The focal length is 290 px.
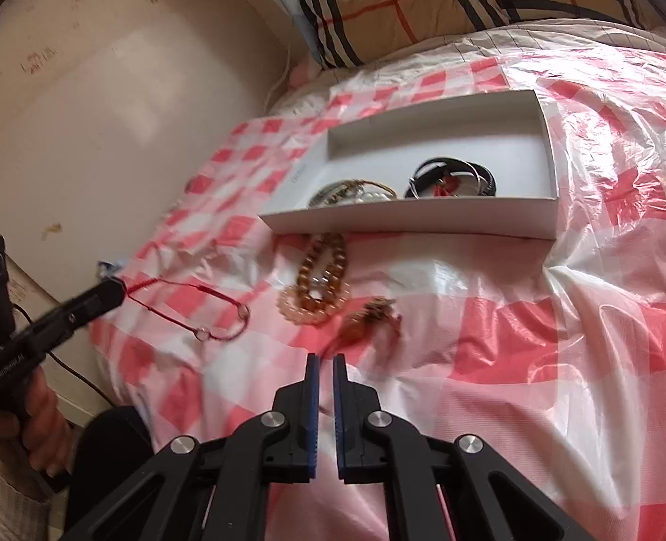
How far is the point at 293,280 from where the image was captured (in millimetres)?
257

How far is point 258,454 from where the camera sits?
60mm

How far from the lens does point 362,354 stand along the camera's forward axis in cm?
16.5

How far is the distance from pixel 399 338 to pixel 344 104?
1.944 feet

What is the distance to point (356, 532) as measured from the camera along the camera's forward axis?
8.2 centimetres

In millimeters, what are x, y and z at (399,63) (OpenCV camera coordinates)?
(189, -594, 655)

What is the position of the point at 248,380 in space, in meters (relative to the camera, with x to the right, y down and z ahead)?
(-0.053, 0.068, 0.166)

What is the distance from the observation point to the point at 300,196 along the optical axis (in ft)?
1.189

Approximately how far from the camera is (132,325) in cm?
37.2

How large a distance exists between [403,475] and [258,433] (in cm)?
4.0

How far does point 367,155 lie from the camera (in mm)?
344

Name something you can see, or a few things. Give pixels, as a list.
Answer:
- red cord bracelet (211, 316)
- amber bead bracelet (322, 278)

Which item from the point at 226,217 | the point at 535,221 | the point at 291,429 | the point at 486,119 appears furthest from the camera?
the point at 226,217

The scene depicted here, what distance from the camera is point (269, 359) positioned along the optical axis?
17.9cm

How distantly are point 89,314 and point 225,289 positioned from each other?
0.604 ft

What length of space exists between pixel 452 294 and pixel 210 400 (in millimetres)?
168

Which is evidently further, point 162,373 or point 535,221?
point 162,373

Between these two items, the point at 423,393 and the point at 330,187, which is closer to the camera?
the point at 423,393
